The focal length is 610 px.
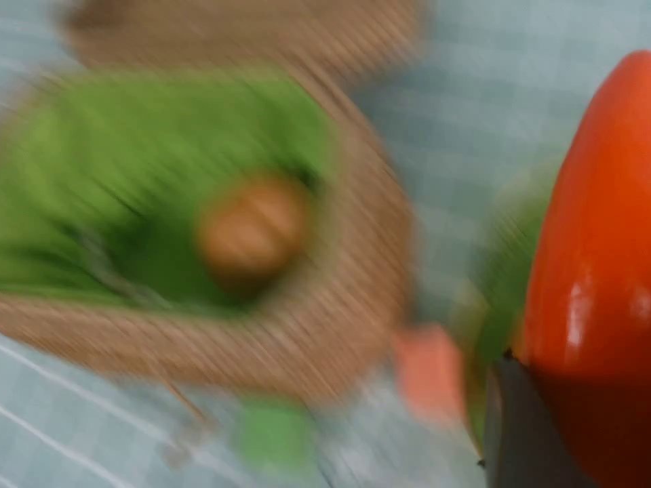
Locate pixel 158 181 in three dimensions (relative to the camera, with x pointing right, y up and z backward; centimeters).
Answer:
(-12.7, 4.7, -47.8)

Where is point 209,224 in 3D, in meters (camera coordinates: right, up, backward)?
(-0.077, 0.013, -0.413)

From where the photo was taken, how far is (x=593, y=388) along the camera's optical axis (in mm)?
93

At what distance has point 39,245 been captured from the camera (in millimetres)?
435

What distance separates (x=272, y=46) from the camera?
0.402m

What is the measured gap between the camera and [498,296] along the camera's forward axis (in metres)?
0.367

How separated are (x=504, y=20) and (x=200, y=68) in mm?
227

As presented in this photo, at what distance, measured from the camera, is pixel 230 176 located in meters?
0.469

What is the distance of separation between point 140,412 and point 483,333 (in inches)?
9.96

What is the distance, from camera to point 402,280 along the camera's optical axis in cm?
39.2

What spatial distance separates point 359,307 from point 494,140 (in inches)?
6.46

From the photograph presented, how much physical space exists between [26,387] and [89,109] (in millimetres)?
224

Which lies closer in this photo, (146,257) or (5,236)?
(5,236)

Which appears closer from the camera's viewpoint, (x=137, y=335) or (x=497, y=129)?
(x=137, y=335)

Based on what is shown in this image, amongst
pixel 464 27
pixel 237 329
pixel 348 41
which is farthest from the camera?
pixel 464 27

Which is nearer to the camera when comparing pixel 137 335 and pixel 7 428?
pixel 137 335

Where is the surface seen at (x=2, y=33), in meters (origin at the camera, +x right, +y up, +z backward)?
(-0.329, 0.215, -0.652)

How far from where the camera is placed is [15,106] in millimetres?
415

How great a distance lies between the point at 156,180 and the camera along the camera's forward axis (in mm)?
477

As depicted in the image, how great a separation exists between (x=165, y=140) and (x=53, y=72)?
0.220 meters

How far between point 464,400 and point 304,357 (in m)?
0.095

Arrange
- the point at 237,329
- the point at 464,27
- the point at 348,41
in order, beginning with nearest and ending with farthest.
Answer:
the point at 237,329 → the point at 348,41 → the point at 464,27

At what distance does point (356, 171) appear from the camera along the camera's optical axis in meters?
0.320
